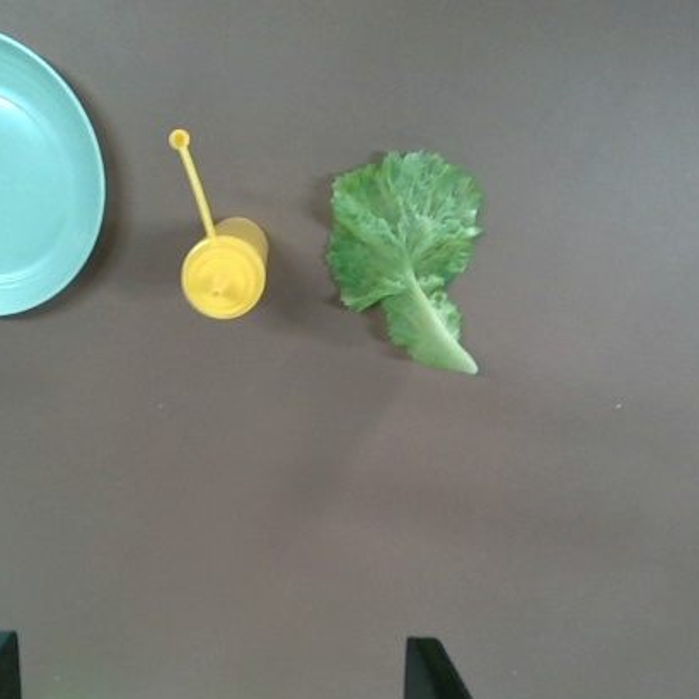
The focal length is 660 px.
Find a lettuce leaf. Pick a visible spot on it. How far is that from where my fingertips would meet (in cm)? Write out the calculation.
Where the fingertips would meet: at (218, 652), depth ≈ 16.4 cm
Lettuce leaf: at (406, 208), depth ≈ 48.1 cm
Forward = object depth − fingertip depth = 48.1 − 16.4 = 31.7 cm
Right of the fingertips ≈ 11.6 cm
Down from the fingertips ≈ -20.8 cm
Total distance = √(forward² + right² + down²) = √(31.7² + 11.6² + (-20.8)²) = 39.6 cm
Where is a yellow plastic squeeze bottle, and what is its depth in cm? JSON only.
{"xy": [225, 263], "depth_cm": 36.2}
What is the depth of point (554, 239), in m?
0.50
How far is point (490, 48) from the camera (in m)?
0.46
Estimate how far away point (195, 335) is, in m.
0.53
